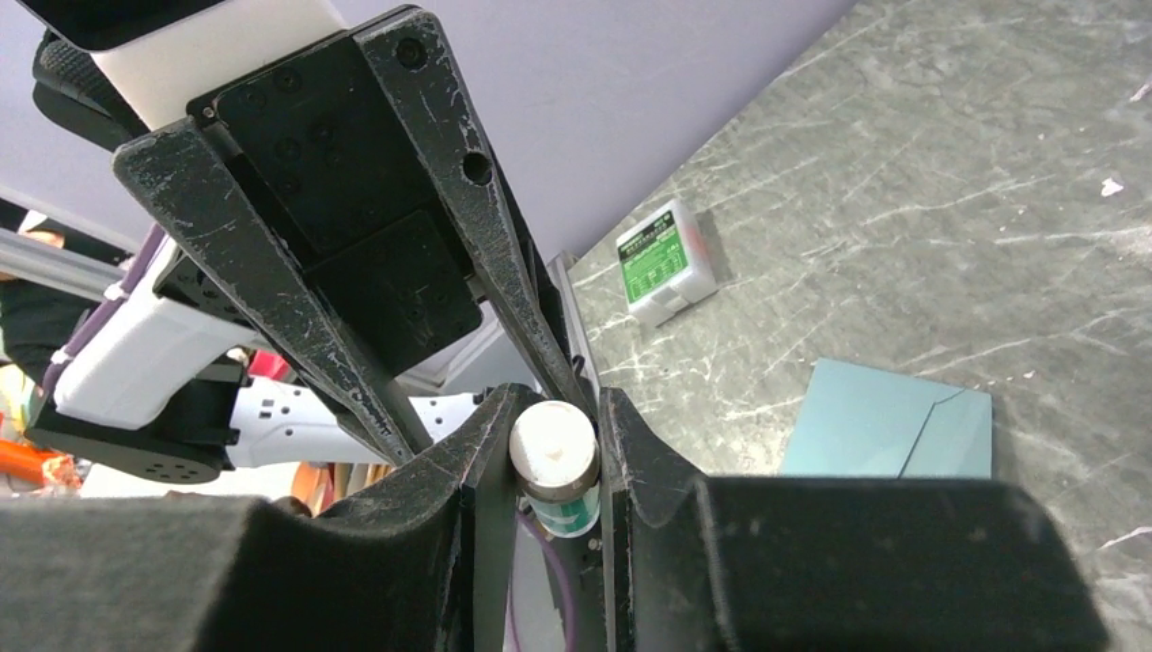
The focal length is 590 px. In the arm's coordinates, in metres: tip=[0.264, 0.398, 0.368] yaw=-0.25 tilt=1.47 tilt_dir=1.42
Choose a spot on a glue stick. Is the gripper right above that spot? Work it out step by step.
Glue stick: at (553, 448)
Going straight down, the gripper lands at: (968, 574)
Offset right in the picture ≈ 0.015 m, ignoring height (the point only appears left of the landing spot because of the viewpoint)
Offset up in the picture ≈ -0.022 m, ignoring height (the point only appears above the landing spot because of the viewpoint)
Picture right, in the arm's axes = (cos(yaw), sin(yaw)) = (cos(-0.25), sin(-0.25)) = (0.969, -0.247)
Picture up, in the arm's axes = (-sin(yaw), cos(yaw)) = (0.247, 0.969)
Move = offset right × picture right + offset up × picture up = 0.015 × (0.969, -0.247) + (-0.022) × (0.247, 0.969) = (0.009, -0.025) m
Target = tip + move = (0.264, 0.398) + (0.009, -0.025) = (0.273, 0.373) m
Length of the move = √(0.009² + (-0.025)²) = 0.027 m
Lined up (within 0.02 m)? 0.027 ≥ 0.02, so no
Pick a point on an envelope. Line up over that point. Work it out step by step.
Envelope: at (890, 424)
Going straight down, the gripper lands at: (968, 574)
Offset right in the picture ≈ -0.019 m
Offset up in the picture ≈ 0.103 m
Picture right, in the arm's axes = (cos(yaw), sin(yaw)) = (cos(-0.25), sin(-0.25)) = (0.969, -0.247)
Picture up, in the arm's axes = (-sin(yaw), cos(yaw)) = (0.247, 0.969)
Move = offset right × picture right + offset up × picture up = -0.019 × (0.969, -0.247) + 0.103 × (0.247, 0.969) = (0.007, 0.104) m
Target = tip + move = (0.264, 0.398) + (0.007, 0.104) = (0.271, 0.502) m
Length of the move = √(0.007² + 0.104²) = 0.104 m
Lined up already (within 0.02 m)? 0.104 ≥ 0.02, so no
